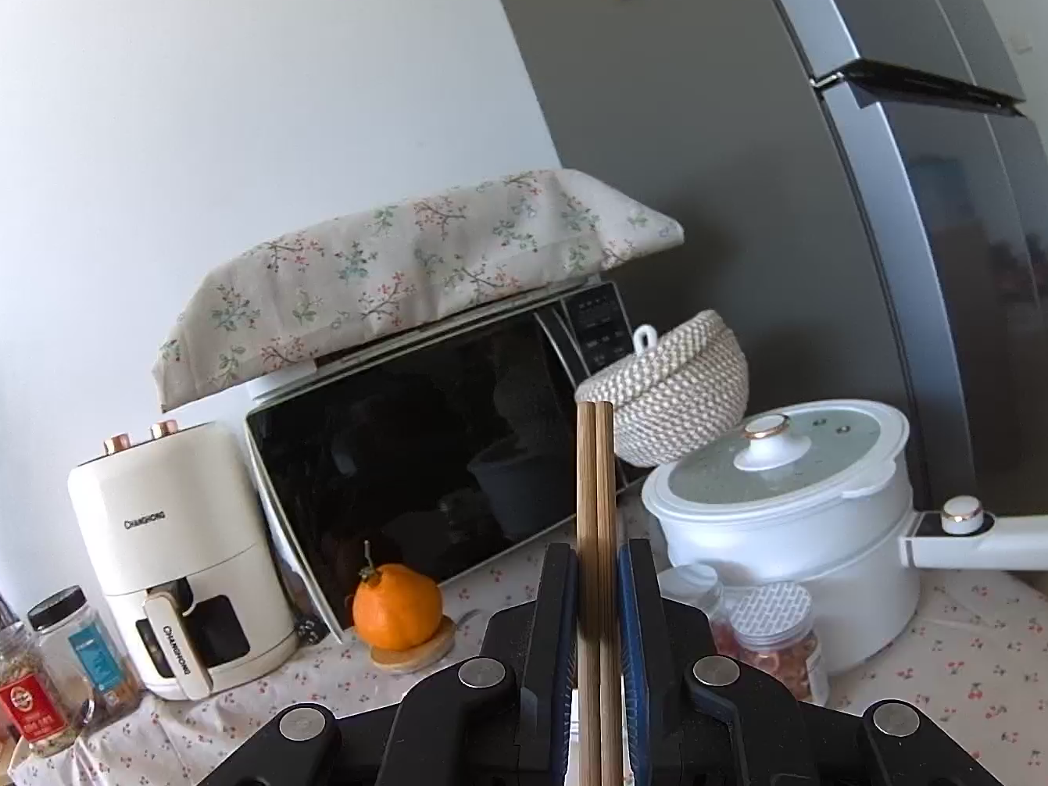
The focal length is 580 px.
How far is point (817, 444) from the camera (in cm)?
46.8
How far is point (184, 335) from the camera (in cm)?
41.8
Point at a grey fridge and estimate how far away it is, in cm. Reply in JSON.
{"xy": [810, 92], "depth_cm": 56.7}
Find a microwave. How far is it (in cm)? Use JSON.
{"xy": [423, 448], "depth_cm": 58.7}
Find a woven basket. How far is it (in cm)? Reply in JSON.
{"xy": [679, 392], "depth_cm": 51.3}
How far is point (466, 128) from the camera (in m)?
0.950
